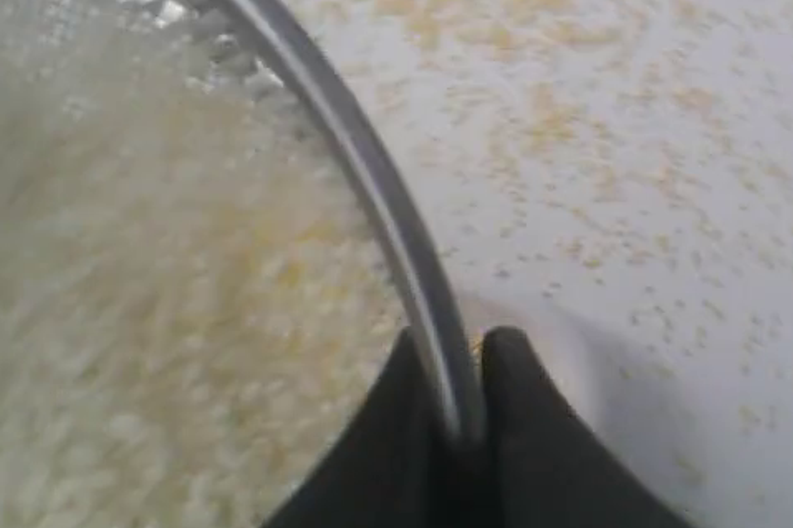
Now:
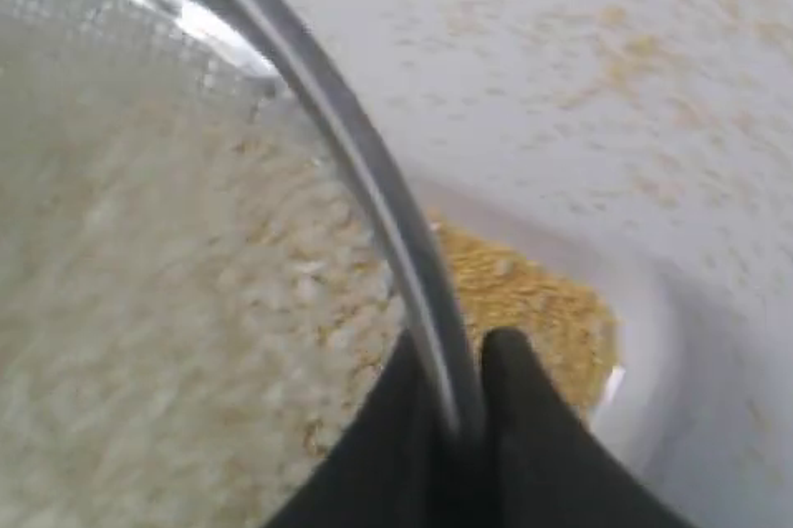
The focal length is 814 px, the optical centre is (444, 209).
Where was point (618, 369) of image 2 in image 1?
hidden
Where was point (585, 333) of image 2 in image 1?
hidden
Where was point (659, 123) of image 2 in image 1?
[577, 188]
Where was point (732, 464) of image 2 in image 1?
hidden
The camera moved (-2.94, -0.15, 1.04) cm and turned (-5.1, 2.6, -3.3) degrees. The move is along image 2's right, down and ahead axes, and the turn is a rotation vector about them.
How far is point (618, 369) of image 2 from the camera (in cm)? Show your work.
Match in image 1: hidden, so can't triangulate
Estimated depth: about 20.2 cm
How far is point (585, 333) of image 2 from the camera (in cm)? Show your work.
Match in image 1: hidden, so can't triangulate
Estimated depth: about 20.4 cm
